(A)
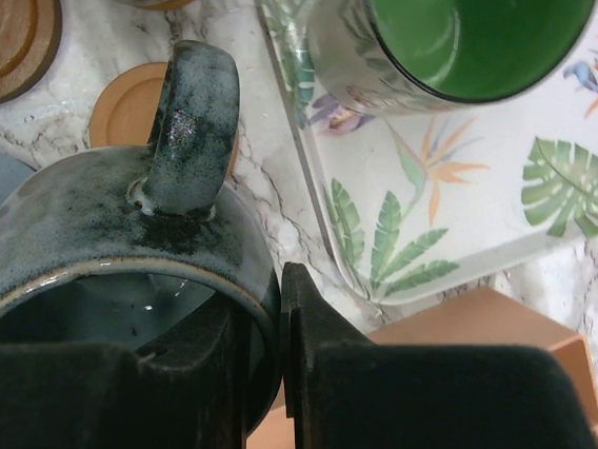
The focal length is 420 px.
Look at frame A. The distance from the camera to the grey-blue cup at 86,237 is 8.9 centimeters.
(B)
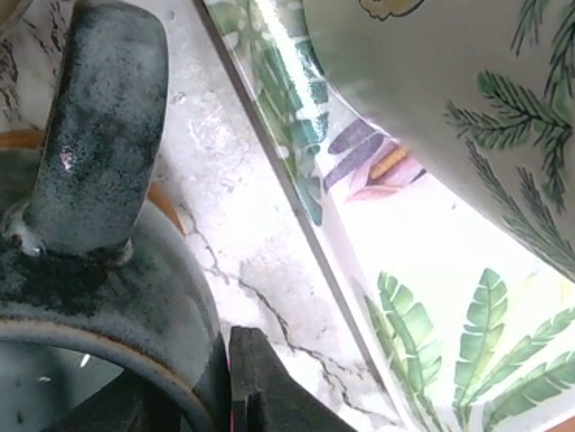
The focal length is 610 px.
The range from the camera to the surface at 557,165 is 7.7 centimeters.
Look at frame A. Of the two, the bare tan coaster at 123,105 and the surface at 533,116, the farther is the surface at 533,116.
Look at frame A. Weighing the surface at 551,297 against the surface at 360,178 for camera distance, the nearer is the surface at 360,178.
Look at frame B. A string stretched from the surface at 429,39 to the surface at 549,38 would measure 2.9 centimeters.
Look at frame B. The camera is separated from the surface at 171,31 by 16.6 centimeters.
